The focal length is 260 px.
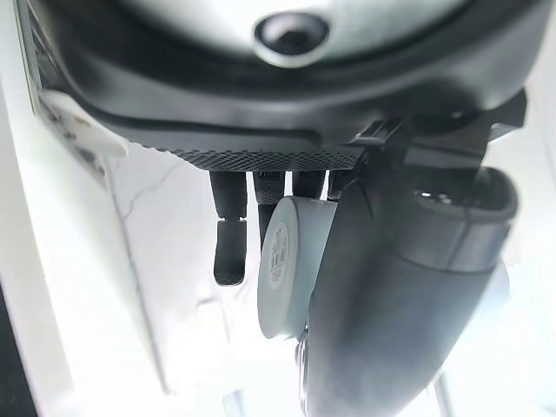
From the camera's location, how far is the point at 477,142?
0.183 feet

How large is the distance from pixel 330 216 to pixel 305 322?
1.56 inches

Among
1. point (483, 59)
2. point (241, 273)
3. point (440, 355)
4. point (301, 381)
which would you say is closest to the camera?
point (483, 59)

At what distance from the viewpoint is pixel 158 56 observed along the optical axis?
0.157ft

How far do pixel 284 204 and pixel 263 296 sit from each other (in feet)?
0.150

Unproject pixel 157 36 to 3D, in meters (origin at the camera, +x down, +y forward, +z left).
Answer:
(-0.032, 0.046, 0.024)

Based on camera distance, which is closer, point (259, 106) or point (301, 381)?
point (259, 106)

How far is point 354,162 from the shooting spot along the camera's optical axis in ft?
0.359

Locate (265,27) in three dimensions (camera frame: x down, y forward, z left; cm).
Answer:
(-3.2, 4.4, 0.4)

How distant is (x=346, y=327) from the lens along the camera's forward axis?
7.1 cm

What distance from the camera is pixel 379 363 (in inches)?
2.69

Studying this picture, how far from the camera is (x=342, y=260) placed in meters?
0.072

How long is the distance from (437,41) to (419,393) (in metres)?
0.082

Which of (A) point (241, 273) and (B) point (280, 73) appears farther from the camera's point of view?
(A) point (241, 273)

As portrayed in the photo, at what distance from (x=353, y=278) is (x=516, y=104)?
53 millimetres

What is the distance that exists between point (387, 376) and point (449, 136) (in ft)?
0.199

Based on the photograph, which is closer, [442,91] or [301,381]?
[442,91]

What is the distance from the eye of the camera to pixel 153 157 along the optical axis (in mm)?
714

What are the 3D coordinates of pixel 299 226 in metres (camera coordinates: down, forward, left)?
(0.003, 0.099, -0.003)

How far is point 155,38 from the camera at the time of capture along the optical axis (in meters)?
0.046

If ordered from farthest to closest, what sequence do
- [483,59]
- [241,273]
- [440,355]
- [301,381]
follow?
[241,273], [301,381], [440,355], [483,59]

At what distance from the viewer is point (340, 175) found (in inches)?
5.27

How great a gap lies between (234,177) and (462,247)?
0.116 m
